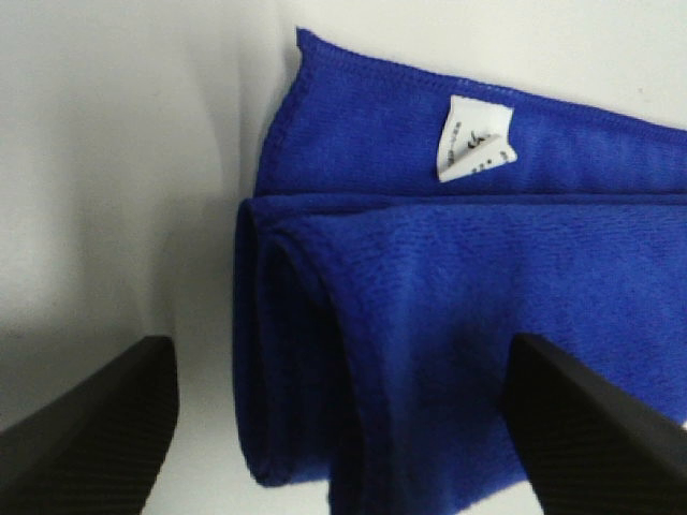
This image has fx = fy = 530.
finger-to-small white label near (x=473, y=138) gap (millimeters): 87
